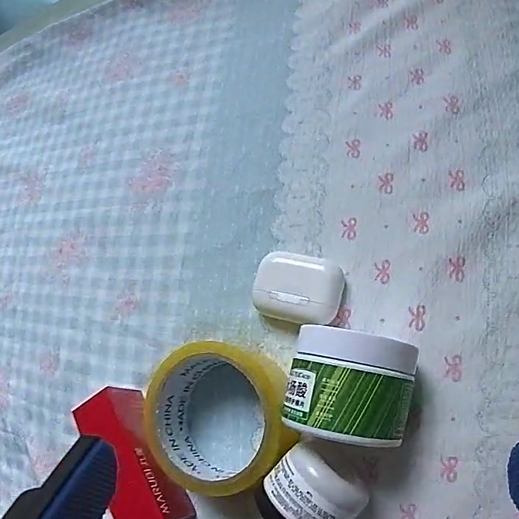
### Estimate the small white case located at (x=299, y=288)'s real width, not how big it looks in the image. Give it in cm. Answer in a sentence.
Side to side, the width of the small white case located at (x=299, y=288) is about 5.7 cm.

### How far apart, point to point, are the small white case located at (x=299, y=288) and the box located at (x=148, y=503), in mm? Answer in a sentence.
Between the small white case located at (x=299, y=288) and the box located at (x=148, y=503), the distance is 167 mm.

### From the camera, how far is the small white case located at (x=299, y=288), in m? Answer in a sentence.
The range from the camera to the small white case located at (x=299, y=288) is 0.283 m.

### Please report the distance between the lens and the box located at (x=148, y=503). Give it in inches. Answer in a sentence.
Seen from the camera, the box located at (x=148, y=503) lies at a depth of 10.2 in.

